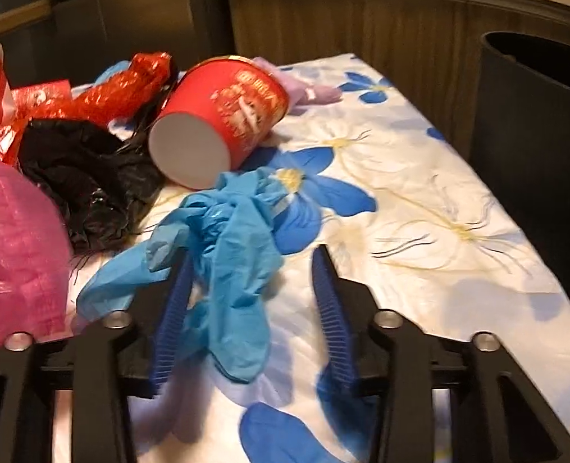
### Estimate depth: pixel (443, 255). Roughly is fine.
0.16 meters or so.

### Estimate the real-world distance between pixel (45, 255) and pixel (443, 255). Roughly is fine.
My estimate is 0.17 meters.

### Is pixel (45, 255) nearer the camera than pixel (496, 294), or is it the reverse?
Pixel (45, 255) is nearer the lens.

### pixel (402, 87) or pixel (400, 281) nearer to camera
Pixel (400, 281) sits closer.

